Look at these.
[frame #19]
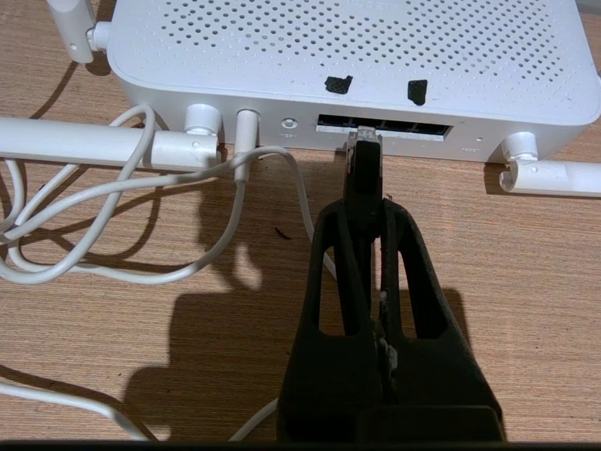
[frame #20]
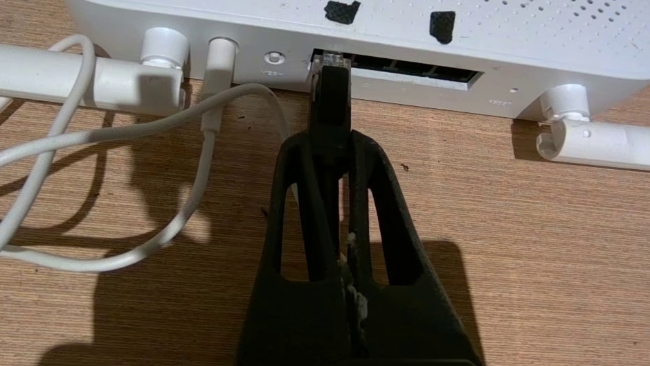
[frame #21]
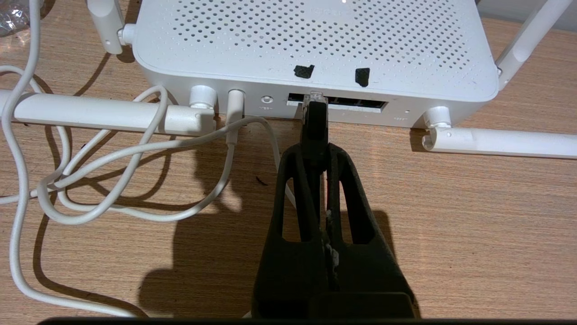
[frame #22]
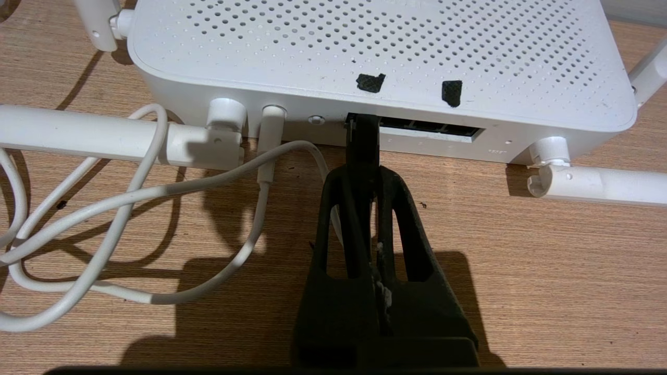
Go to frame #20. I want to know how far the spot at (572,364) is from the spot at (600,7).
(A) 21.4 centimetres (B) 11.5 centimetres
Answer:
(B)
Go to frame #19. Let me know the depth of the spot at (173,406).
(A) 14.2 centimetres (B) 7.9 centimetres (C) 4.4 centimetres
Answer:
(A)
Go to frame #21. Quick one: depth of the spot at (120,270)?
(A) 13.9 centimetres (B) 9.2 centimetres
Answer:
(A)
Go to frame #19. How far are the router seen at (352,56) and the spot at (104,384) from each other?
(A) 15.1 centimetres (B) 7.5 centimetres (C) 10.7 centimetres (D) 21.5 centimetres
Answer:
(A)
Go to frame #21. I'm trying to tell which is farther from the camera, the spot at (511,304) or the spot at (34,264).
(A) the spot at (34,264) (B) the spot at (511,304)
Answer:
(B)
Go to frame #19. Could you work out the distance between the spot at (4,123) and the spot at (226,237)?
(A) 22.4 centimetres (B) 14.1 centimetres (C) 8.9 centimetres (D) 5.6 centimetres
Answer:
(C)
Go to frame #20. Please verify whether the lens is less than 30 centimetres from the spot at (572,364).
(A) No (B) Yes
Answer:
(B)
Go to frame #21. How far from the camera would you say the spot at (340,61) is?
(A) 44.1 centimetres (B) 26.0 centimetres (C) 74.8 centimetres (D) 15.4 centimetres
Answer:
(D)
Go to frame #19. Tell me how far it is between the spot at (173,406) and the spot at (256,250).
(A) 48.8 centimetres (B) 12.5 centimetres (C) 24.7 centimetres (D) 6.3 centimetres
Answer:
(D)
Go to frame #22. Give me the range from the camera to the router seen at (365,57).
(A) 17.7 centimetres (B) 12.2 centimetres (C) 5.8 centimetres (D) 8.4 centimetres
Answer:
(B)
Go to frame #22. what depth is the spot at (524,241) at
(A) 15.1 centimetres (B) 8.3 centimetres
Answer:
(A)
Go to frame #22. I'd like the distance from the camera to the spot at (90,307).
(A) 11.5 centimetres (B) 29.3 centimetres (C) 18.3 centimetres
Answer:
(A)
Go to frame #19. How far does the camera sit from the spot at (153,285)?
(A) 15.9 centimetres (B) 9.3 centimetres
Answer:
(A)
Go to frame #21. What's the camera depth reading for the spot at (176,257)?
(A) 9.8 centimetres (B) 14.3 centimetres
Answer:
(B)
